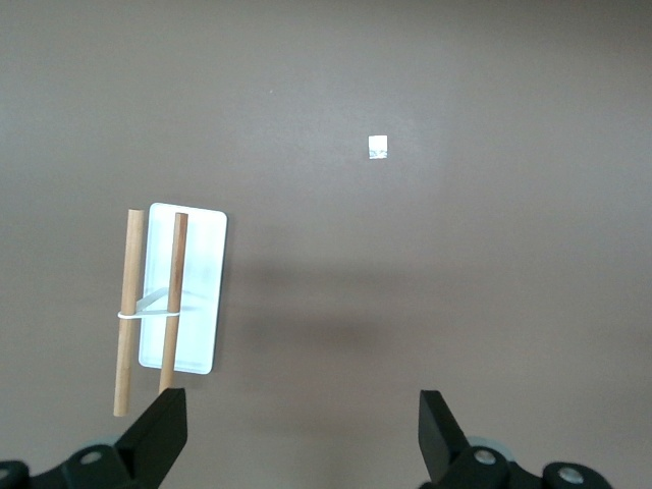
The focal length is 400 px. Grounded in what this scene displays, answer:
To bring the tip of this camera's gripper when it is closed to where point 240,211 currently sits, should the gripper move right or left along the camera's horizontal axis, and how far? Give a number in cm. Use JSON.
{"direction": "left", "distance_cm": 11.3}

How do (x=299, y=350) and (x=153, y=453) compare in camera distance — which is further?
(x=299, y=350)

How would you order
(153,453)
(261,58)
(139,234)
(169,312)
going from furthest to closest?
(261,58)
(169,312)
(139,234)
(153,453)

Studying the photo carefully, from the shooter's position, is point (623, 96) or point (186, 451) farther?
point (186, 451)

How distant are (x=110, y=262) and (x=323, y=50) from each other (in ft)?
1.37

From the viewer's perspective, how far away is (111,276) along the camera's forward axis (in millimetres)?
561

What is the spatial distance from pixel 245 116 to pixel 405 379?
443 millimetres

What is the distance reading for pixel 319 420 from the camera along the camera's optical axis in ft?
1.96

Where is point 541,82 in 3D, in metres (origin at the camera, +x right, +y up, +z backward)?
(0.289, 0.227, -0.533)

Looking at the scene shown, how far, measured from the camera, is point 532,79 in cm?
53.3

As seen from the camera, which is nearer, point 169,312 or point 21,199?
point 169,312

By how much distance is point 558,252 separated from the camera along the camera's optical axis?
1.857 ft

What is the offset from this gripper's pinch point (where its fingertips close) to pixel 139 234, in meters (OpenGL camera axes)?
(-0.196, 0.077, -0.262)

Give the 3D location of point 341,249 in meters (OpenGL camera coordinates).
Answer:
(0.018, 0.000, -0.561)

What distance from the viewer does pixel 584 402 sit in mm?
599

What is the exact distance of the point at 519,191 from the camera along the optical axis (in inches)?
21.77

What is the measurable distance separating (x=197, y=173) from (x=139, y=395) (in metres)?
0.34

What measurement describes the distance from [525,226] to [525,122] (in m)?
0.14

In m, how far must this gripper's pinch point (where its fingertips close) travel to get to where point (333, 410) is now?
0.47

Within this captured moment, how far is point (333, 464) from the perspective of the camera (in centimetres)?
60.7

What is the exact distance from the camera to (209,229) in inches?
21.63

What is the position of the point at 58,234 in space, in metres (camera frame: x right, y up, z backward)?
(-0.382, 0.020, -0.552)

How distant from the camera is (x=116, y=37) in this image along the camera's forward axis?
20.37 inches

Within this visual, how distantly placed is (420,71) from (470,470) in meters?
0.53

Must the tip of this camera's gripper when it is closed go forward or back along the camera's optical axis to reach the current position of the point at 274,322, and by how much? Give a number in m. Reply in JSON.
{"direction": "forward", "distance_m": 0.410}

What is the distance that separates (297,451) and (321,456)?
1.46 inches

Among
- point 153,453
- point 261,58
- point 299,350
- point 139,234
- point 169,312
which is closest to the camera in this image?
point 153,453
